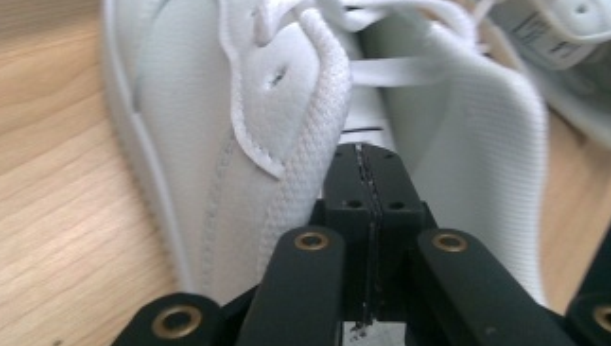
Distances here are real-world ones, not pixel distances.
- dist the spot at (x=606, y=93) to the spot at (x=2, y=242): 36.1 cm
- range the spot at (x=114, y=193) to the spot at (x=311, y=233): 10.3 cm
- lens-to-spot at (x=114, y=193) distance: 15.4 cm
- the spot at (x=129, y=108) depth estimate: 14.5 cm
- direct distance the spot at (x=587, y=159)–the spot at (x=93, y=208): 31.0 cm
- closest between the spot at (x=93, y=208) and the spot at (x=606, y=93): the spot at (x=93, y=208)
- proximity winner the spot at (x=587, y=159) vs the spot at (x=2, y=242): the spot at (x=2, y=242)
